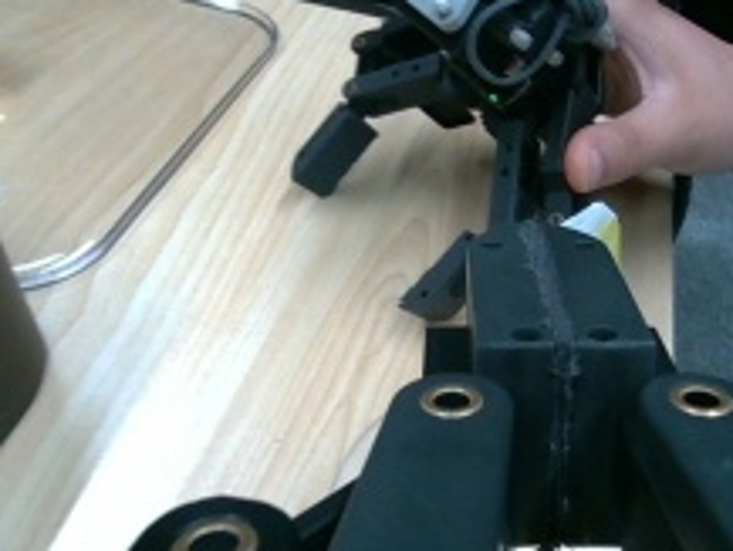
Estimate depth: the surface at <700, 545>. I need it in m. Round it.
0.06
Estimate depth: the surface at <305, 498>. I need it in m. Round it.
0.24
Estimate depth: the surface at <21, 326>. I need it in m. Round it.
0.25
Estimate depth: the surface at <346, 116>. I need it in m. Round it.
0.32
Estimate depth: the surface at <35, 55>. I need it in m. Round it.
0.42
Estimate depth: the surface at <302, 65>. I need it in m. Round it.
0.43
